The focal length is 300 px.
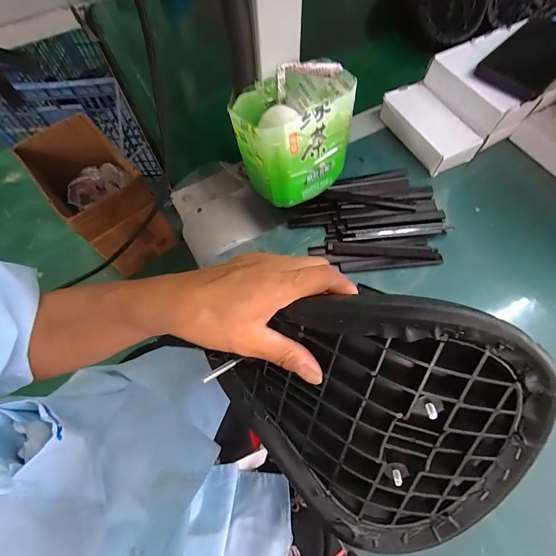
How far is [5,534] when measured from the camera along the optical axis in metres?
0.169

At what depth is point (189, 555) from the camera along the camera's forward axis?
31.4 centimetres

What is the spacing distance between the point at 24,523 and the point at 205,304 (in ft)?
0.557

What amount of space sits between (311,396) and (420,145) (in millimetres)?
340

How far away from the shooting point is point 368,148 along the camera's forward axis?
42.0 cm

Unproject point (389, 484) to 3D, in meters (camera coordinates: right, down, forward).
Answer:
(0.077, 0.142, 0.209)

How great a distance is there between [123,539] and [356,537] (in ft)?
0.702

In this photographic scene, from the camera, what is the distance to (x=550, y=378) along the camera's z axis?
158mm

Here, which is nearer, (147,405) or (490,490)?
(490,490)

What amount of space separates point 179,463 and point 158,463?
0.024 m

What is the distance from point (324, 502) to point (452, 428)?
4.43 inches

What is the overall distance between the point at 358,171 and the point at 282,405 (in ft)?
0.986

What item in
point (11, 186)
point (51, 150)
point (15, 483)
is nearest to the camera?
point (15, 483)

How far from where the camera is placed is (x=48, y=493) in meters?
0.207

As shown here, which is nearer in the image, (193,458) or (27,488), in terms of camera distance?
(27,488)

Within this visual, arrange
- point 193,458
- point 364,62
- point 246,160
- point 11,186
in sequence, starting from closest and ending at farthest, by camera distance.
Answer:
point 246,160 < point 193,458 < point 364,62 < point 11,186

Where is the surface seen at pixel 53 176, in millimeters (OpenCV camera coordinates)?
(-814, -367, 1099)

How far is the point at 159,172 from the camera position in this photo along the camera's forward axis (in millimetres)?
1477

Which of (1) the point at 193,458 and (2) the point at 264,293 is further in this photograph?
(1) the point at 193,458

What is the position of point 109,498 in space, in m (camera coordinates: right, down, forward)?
(-0.161, 0.210, 0.289)

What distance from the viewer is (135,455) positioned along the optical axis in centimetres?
34.0

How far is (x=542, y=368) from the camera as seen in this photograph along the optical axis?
15.7 centimetres

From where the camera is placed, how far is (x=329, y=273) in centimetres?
19.8
